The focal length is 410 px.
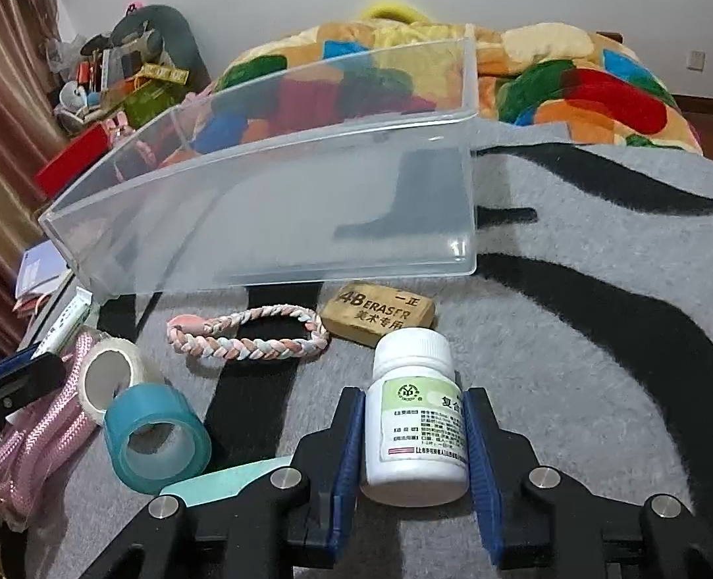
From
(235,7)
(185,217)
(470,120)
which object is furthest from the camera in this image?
(235,7)

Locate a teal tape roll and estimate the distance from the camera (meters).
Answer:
(157,441), 0.149 meters

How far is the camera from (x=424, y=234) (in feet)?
0.513

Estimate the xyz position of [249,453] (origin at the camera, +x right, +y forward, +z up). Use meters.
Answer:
(-0.040, 0.135, -0.058)

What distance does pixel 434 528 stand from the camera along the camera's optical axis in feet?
0.325

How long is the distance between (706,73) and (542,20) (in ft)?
2.649

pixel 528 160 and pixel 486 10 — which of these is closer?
pixel 528 160

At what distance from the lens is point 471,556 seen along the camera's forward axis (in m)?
0.090

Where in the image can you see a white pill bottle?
(415,425)

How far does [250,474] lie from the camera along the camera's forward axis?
11.6 centimetres

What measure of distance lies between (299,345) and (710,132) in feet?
6.150

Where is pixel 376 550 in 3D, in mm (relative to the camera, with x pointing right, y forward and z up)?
(4, 99, -74)

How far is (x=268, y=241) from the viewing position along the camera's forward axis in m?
0.177

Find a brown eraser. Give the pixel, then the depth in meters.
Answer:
[381,313], 0.151 meters

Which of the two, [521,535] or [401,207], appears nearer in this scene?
[521,535]

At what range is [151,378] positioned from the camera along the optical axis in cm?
15.2

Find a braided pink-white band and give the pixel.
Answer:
(249, 332)

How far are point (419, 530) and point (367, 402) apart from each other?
0.133 feet

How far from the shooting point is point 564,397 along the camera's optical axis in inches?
4.49

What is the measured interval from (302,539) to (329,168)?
0.390 ft

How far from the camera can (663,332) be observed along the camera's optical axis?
0.113 metres
